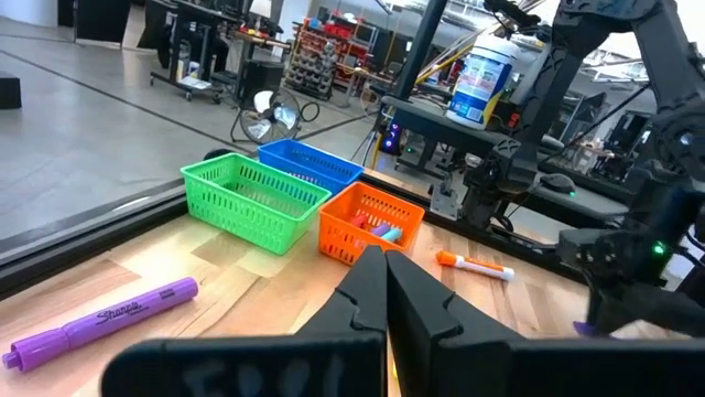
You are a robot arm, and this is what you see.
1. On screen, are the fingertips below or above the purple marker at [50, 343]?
above
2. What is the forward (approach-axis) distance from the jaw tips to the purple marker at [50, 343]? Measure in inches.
3.1
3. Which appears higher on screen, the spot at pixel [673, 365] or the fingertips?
the fingertips
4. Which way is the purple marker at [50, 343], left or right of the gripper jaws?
left
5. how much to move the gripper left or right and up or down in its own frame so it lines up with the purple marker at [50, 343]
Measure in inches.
left: 7.9; down: 4.0
